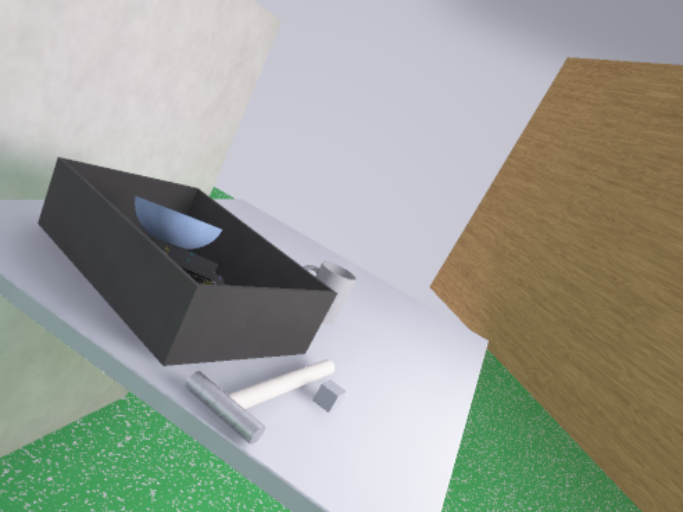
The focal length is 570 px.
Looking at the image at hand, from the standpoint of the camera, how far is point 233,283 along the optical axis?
40.95 inches

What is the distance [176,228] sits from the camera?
2.643 feet

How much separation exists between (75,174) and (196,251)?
311 millimetres

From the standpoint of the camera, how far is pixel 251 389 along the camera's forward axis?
0.702 m

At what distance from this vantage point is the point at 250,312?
774mm

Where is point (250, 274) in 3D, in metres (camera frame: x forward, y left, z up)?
(1.018, 0.167, -0.032)

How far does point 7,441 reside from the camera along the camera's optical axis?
4.804ft

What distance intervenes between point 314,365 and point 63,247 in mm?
436

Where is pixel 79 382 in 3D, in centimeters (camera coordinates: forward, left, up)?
(166.4, 82.0, -39.2)

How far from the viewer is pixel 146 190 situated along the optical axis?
1.027m

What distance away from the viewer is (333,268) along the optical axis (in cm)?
116.4

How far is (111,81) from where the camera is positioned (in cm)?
119.4

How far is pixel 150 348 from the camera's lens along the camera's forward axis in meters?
0.712

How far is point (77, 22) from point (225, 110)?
25.45 inches

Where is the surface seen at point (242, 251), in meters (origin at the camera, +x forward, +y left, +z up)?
(1.034, 0.185, 0.008)

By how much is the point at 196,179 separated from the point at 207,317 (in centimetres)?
108.3
